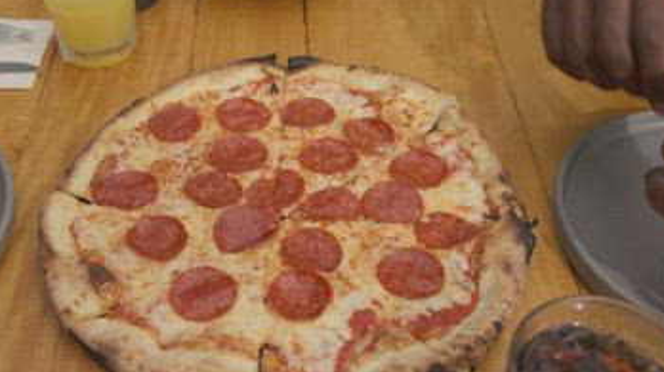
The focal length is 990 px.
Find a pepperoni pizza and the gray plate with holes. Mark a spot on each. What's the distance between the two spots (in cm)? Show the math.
Pepperoni pizza: at (287, 241), depth ≈ 63.8 cm
Gray plate with holes: at (647, 243), depth ≈ 62.0 cm
Gap in the image plane ≈ 22.5 cm
Depth gap = 63.8 − 62.0 = 1.8 cm
Total distance = √(gap in the image plane² + depth gap²) = √(22.5² + 1.8²) = 22.6 cm
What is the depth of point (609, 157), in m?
0.678
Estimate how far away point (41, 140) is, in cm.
73.2
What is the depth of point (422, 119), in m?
0.711
